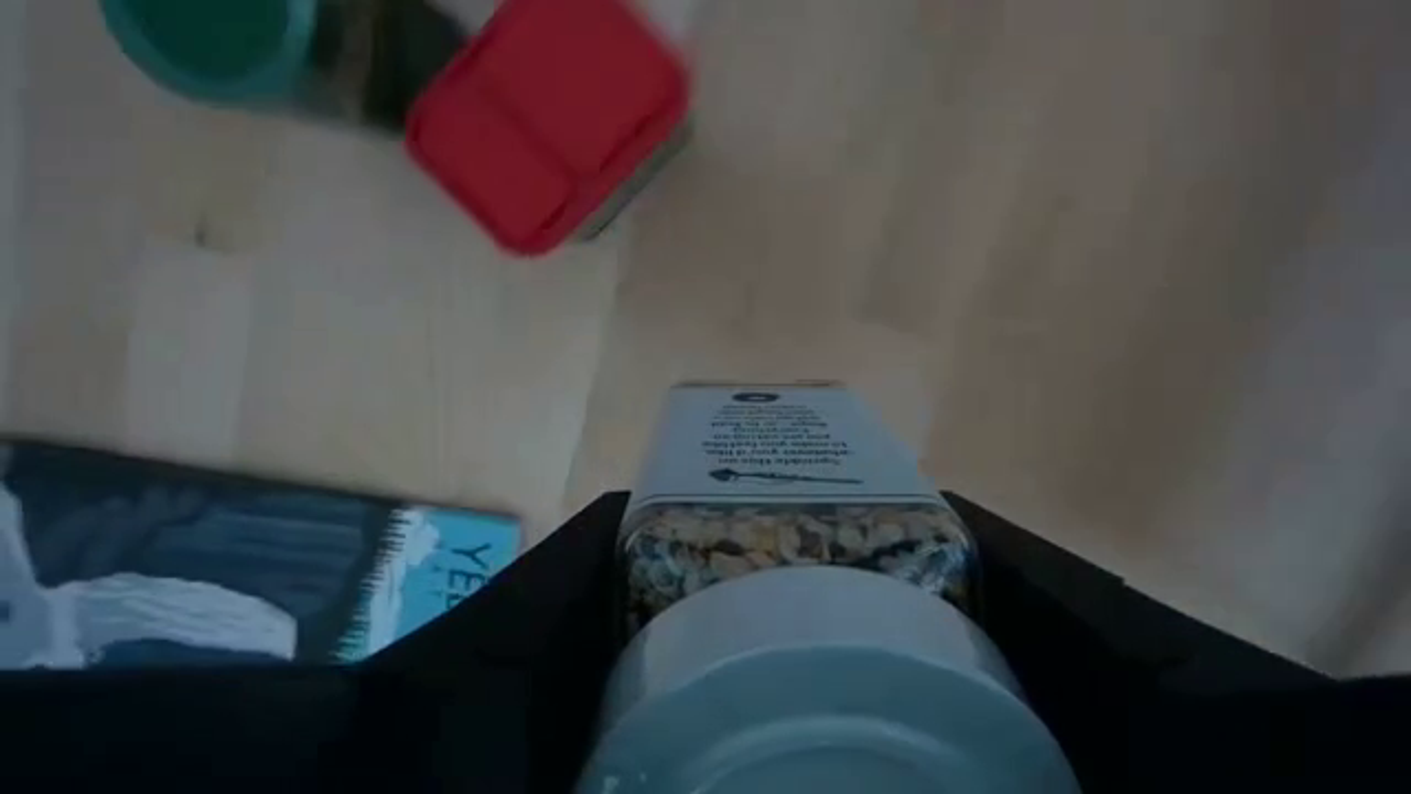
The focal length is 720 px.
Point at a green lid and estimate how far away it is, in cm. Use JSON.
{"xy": [217, 47], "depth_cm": 14.8}
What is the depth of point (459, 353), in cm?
27.1
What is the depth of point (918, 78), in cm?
24.7
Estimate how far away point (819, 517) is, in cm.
8.4
